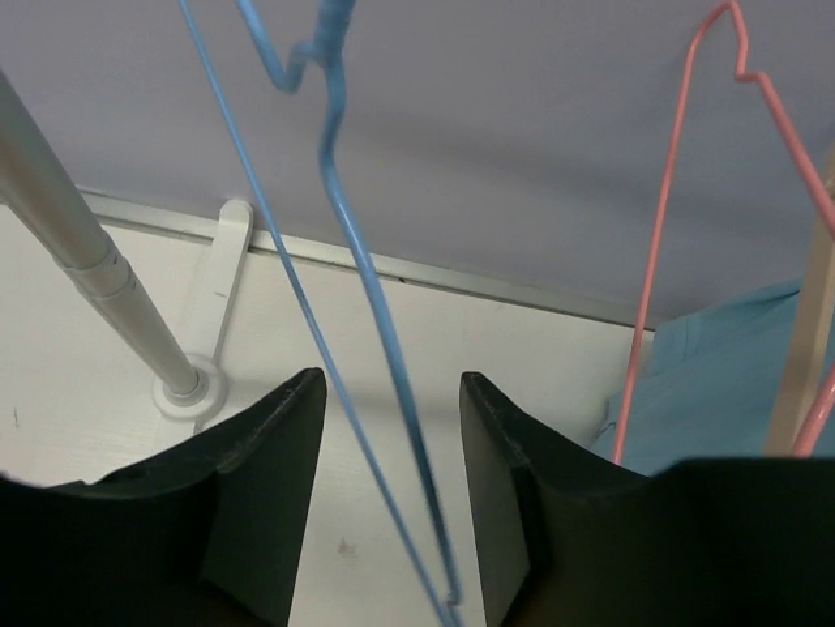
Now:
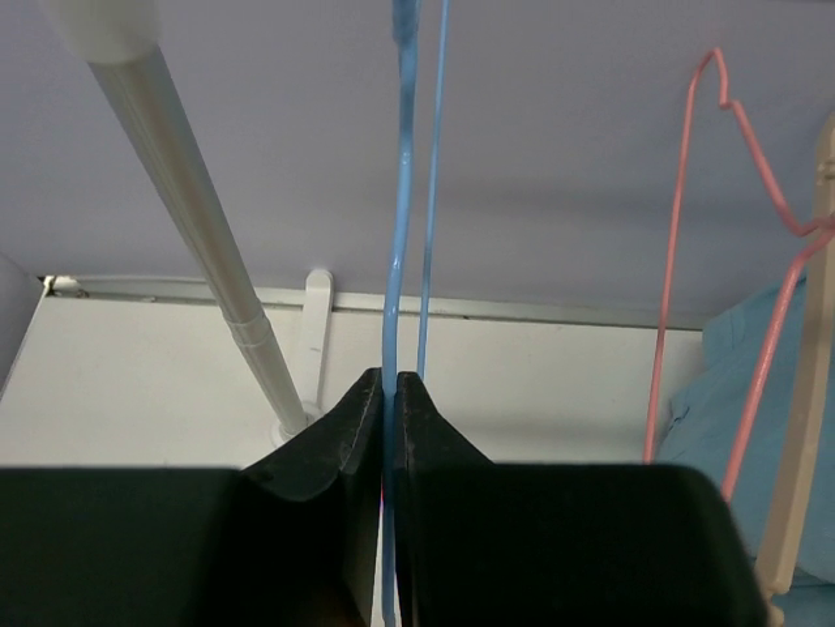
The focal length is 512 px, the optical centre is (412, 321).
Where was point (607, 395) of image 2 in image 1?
[541, 386]
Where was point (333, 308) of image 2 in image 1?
[249, 248]
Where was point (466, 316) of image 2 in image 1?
[402, 279]
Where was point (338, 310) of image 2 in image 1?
[256, 250]
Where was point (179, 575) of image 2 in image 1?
on the gripper
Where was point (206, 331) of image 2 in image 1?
hidden
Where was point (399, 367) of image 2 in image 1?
[319, 328]
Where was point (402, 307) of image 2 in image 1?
[332, 258]
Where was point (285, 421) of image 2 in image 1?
[165, 379]
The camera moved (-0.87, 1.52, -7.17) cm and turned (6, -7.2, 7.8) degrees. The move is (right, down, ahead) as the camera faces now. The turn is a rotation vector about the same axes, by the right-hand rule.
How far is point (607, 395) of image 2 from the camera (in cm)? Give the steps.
Match in image 1: (541, 386)
Lens distortion: small
Corrected for the turn = (541, 386) rotated by (-6, 7.2, -7.8) degrees = (627, 421)
Parallax in y = 421 - 395 = 26 px
Pixels from centre = 421 - 321 = 100 px
Depth = (focal length × move down - pixels from centre × move ahead) / parallax = (512 × 1.52 - 100 × (-7.17)) / 26 = (778.24 - (-717)) / 26 = 1495.24 / 26 = 57.5 cm
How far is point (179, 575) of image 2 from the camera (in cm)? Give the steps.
Match in image 1: it moves with the camera, so can't triangulate
Estimated depth ≈ 3.0 cm
